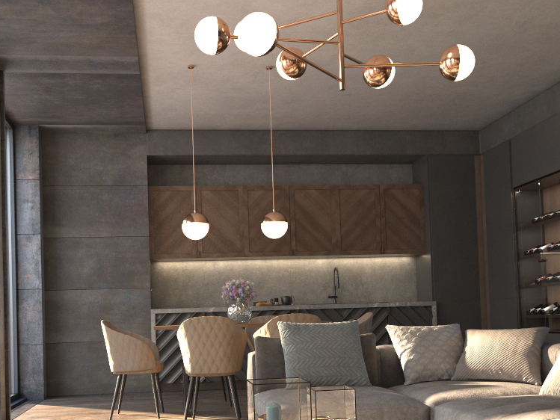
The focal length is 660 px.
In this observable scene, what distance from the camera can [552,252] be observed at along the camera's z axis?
6903 mm

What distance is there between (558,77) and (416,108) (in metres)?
1.42

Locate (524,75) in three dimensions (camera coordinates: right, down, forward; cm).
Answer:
(233, -126, 669)

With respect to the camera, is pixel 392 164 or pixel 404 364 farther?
pixel 392 164

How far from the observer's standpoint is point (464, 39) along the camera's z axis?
19.0ft

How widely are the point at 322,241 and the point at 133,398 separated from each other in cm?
296

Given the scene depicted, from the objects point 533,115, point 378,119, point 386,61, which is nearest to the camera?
point 386,61

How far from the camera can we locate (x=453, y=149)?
843 centimetres

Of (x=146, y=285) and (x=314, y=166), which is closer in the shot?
(x=146, y=285)

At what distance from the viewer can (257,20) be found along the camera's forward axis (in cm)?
309

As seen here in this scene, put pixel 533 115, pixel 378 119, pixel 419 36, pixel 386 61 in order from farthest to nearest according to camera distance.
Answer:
pixel 378 119, pixel 533 115, pixel 419 36, pixel 386 61

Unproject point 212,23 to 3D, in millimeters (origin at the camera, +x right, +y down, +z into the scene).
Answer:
(-353, -956, 3564)

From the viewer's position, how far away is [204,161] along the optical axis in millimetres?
8224

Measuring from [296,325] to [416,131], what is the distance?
485 centimetres

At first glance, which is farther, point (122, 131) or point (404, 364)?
point (122, 131)

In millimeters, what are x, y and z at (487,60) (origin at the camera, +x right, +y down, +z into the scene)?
(1848, -1315, 6275)

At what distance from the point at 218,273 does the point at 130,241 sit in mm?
1210

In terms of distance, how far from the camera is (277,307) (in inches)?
300

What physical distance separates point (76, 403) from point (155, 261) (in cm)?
214

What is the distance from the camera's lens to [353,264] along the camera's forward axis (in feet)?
27.8

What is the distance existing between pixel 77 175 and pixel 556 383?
19.1ft

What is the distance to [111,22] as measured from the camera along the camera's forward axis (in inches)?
197

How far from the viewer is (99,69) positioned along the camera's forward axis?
5864 mm
